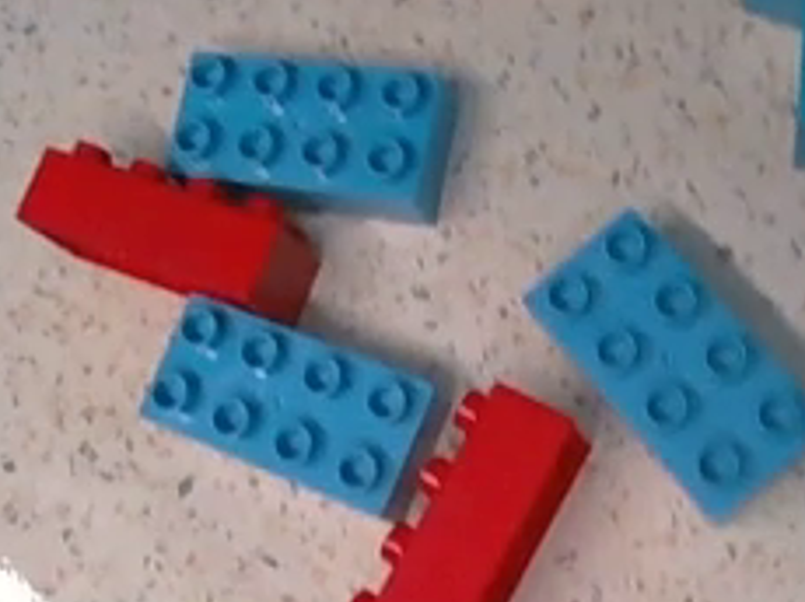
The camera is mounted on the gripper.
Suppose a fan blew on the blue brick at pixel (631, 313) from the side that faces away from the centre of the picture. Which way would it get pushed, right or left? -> left
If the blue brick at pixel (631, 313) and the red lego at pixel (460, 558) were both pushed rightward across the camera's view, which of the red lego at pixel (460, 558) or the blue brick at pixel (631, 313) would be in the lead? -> the blue brick
